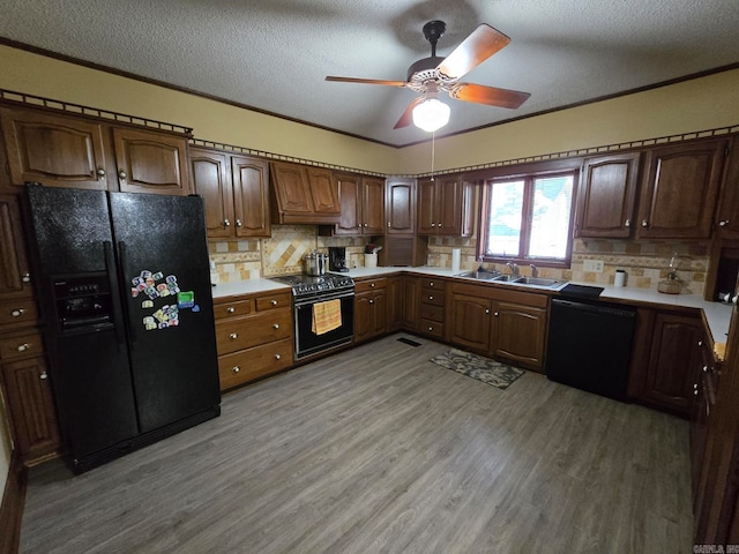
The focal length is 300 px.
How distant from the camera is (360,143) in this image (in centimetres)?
415

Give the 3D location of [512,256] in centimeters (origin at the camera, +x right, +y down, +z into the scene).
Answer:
(174, -25, 371)

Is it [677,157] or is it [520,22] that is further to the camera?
[677,157]

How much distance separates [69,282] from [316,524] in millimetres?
1885

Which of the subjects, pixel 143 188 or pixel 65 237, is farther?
pixel 143 188

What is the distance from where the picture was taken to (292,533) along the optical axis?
4.86ft

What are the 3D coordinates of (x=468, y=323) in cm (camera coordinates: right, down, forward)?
(113, 53, 348)

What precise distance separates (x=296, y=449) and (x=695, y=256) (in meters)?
3.56

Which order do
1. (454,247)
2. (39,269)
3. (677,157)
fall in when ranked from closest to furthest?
(39,269)
(677,157)
(454,247)

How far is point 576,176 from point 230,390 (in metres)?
3.99

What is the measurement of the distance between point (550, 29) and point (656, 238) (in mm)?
1845

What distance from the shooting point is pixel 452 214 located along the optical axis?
390cm

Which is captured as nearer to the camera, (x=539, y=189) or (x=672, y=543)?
(x=672, y=543)

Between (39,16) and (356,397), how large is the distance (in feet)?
10.8

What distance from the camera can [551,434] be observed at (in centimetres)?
217

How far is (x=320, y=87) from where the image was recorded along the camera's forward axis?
2867 mm

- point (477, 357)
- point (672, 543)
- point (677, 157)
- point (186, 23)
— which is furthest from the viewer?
point (477, 357)

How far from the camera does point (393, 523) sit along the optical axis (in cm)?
153

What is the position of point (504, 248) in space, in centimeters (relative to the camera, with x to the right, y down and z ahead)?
(168, -35, 380)

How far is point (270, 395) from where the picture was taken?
8.78 ft

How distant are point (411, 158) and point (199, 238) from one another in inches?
131

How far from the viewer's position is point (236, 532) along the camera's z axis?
148 centimetres

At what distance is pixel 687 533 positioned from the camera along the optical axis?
1452 mm
